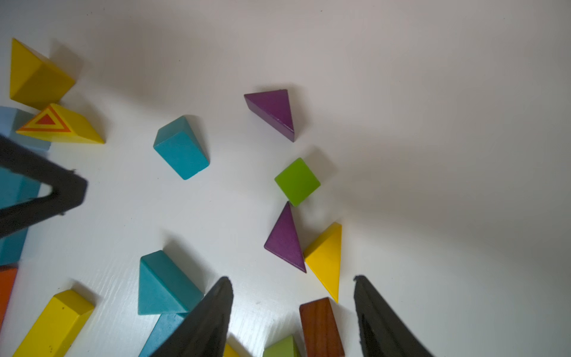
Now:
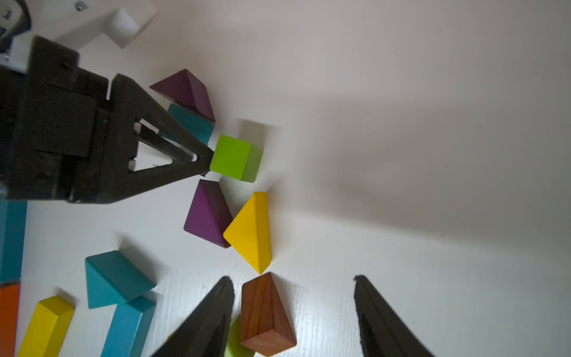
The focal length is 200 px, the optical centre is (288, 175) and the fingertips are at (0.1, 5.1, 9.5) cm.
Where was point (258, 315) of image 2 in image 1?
[325, 340]
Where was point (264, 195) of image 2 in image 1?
[340, 227]
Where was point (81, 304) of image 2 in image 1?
[103, 303]
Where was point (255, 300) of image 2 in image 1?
[317, 324]
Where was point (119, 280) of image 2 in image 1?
[175, 286]
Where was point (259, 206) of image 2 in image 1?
[338, 237]
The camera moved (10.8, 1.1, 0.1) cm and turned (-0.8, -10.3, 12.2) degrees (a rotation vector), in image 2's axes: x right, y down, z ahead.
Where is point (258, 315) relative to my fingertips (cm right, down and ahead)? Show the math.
Match in image 1: (325, 340)
Lens distortion: small
Corrected for the turn = (325, 340) rotated by (0.8, 10.3, -12.2) degrees = (400, 330)
Disparity in x = 400 − 258 = 142 px
Pixels from centre = 400 − 288 = 112 px
Depth = (focal length × move right − pixels from centre × move ahead) / disparity = (200 × 10.8 − 112 × 0.1) / 142 = (2160 − 11.2) / 142 = 2148.8 / 142 = 15.1 cm
Right of the camera ≈ -2.3 cm
Down from the camera ≈ 9.9 cm
From the fingertips = (right, down, depth) − fingertips = (-2.3, 9.9, 15.1) − (0.1, 5.1, 9.5) = (-2.4, 4.8, 5.6) cm
Is that point where the fingertips would close? no
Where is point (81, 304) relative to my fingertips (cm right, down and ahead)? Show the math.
Match in image 1: (103, 303)
Lens distortion: small
Corrected for the turn = (103, 303) rotated by (0.8, 10.3, -12.2) degrees = (187, 312)
Disparity in x = 187 − 81 = 106 px
Pixels from centre = 187 − 288 = -101 px
Depth = (focal length × move right − pixels from centre × move ahead) / disparity = (200 × 10.8 − (-101) × 0.1) / 106 = (2160 − (-10.1)) / 106 = 2170.1 / 106 = 20.5 cm
Right of the camera ≈ -21.3 cm
Down from the camera ≈ 12.3 cm
From the fingertips = (right, down, depth) − fingertips = (-21.3, 12.3, 20.5) − (0.1, 5.1, 9.5) = (-21.4, 7.2, 11.0) cm
Is that point where the fingertips would close? no
